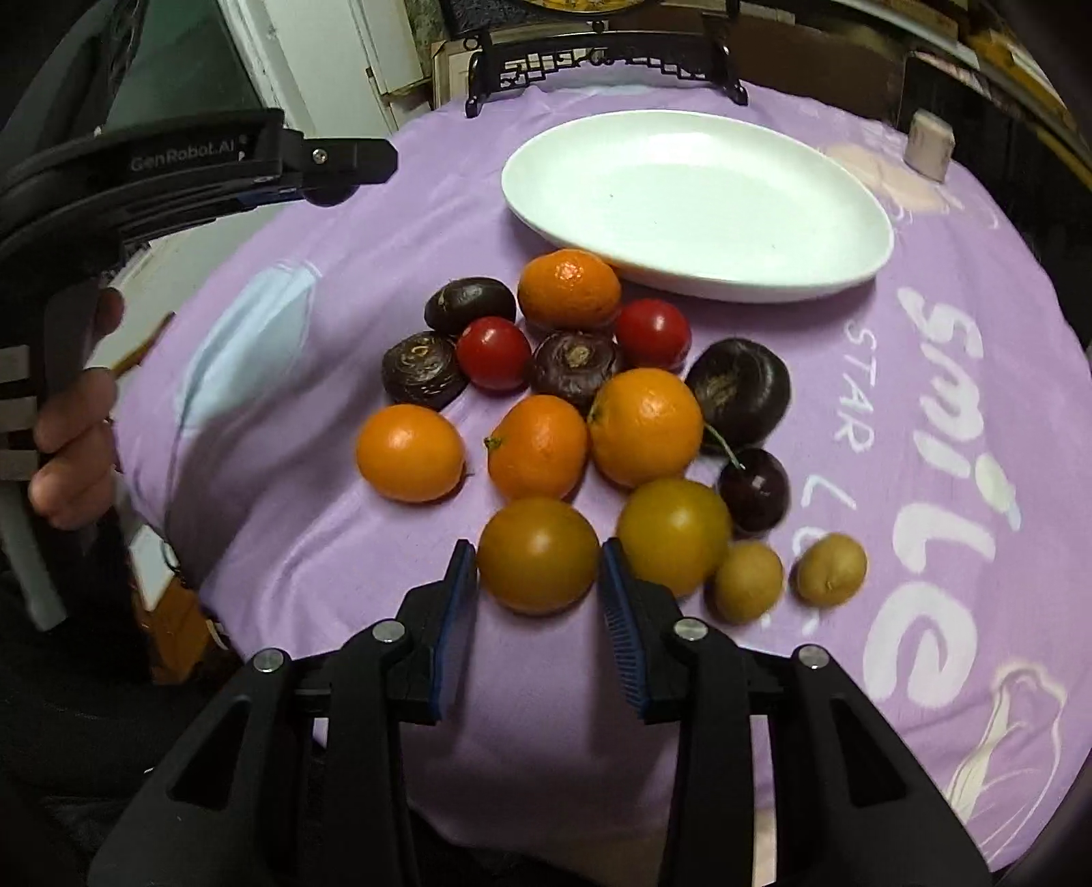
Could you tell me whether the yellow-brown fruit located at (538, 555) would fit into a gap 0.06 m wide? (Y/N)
Y.
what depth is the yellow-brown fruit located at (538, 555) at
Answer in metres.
0.109 m.
